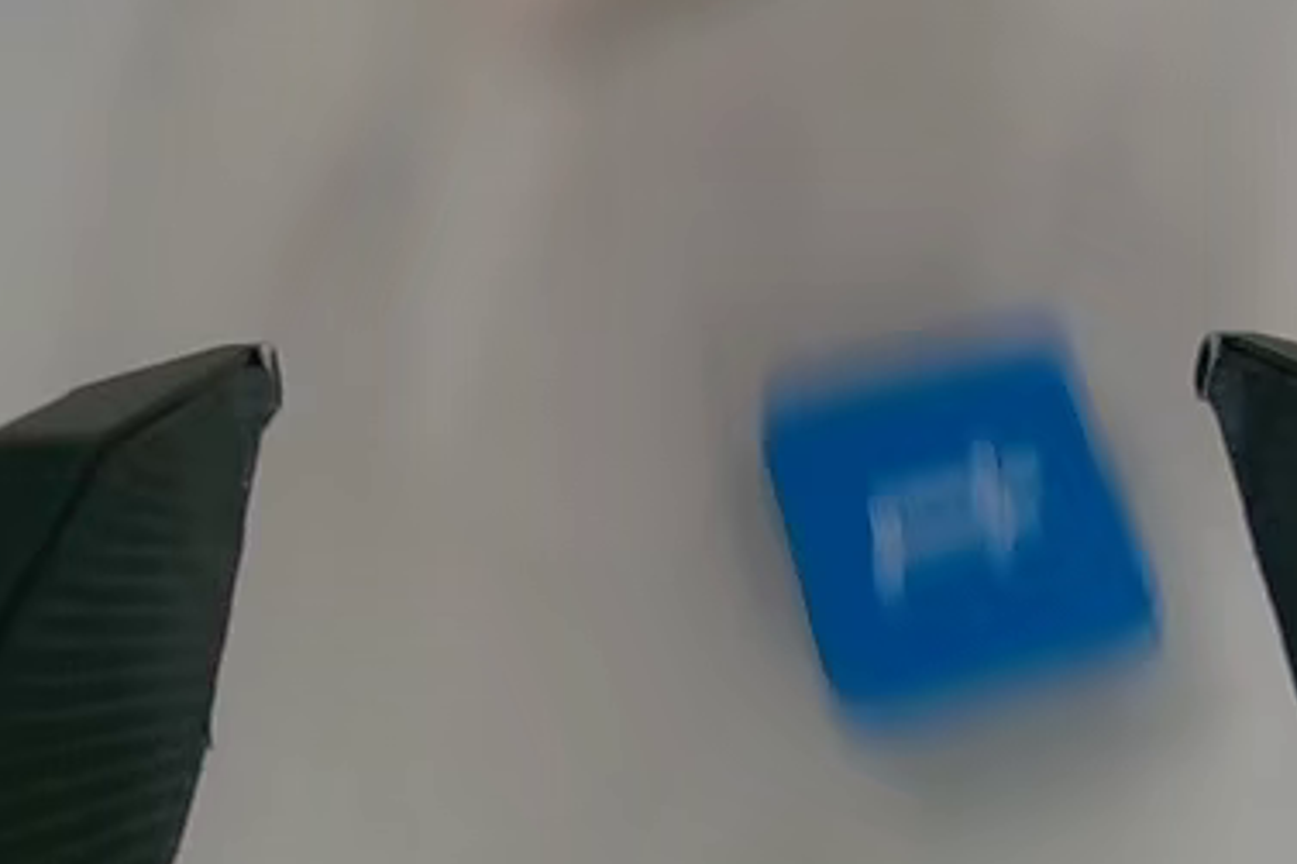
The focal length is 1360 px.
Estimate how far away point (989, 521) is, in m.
0.137
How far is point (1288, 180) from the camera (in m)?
0.171
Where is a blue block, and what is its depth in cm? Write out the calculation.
Pixel: (958, 524)
Edges: (797, 558), (1105, 474)
Span in pixels = √((1105 − 797)² + (558 − 474)²) = 319 px
Actual span ≈ 3.3 cm
Distance = focal length × actual span ÷ span in pixels = 1360 × 3.3 ÷ 319 = 14.1 cm
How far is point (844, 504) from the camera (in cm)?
14.1
